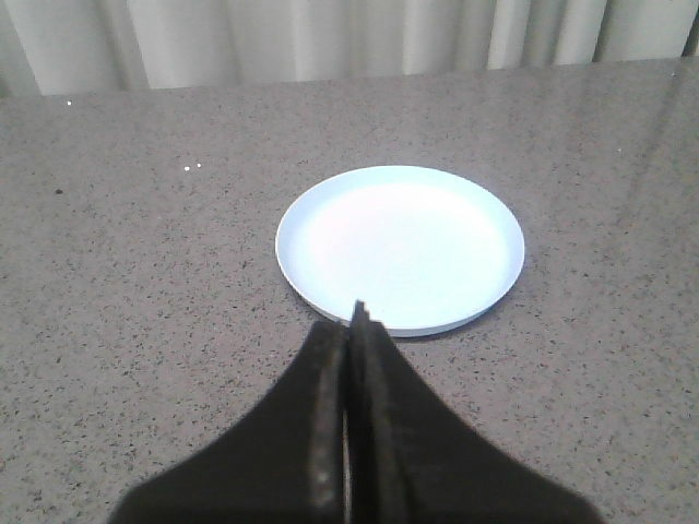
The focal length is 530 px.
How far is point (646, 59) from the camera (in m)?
0.664
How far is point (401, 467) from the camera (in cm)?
6.5
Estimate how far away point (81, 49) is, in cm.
62.3
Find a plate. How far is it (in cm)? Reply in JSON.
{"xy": [416, 242], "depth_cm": 42.6}
